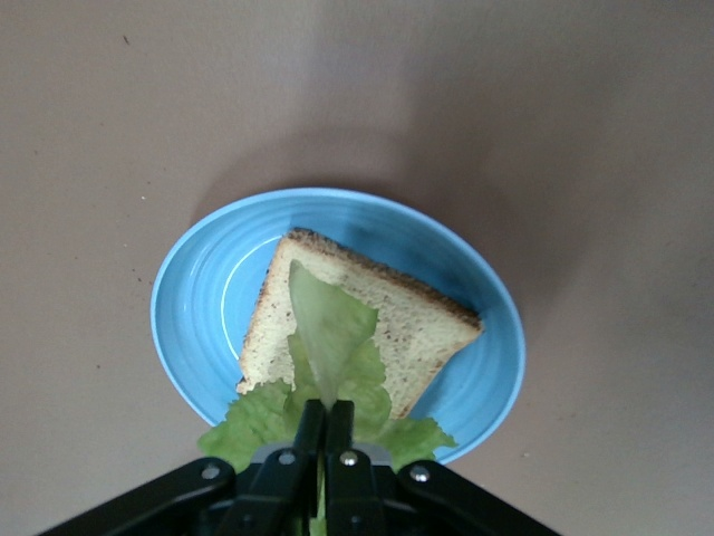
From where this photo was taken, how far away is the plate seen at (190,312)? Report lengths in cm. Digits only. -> 23.8
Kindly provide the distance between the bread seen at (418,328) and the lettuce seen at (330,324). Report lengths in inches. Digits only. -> 2.4
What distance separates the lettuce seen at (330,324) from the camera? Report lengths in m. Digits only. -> 0.179
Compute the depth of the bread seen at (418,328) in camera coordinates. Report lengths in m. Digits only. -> 0.222
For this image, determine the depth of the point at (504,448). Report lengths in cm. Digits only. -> 28.5
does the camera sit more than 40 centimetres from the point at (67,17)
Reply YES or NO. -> NO
